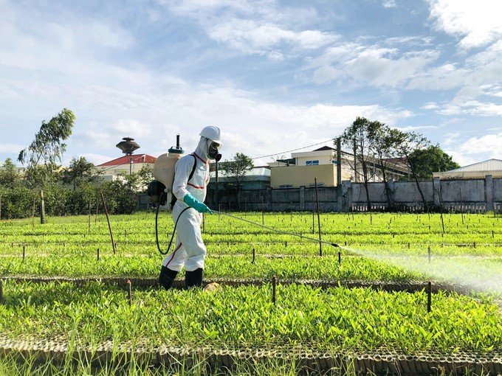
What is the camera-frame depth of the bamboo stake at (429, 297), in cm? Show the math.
Edge pixels: (429, 281), (429, 312)
Physical size across the view ~ 29.1 cm
Size in the image = 312 - 281 = 31 px
Focal length ~ 400 px
Distance = focal length * physical size / size in the image = 400 * 29.1 / 31 = 375.5 cm
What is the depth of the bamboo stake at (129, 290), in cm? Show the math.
Edge pixels: (128, 279), (131, 305)
Physical size across the view ~ 26.1 cm
Size in the image = sqrt((131 - 128)**2 + (305 - 279)**2) = 26 px
Distance = focal length * physical size / size in the image = 400 * 26.1 / 26 = 401.5 cm
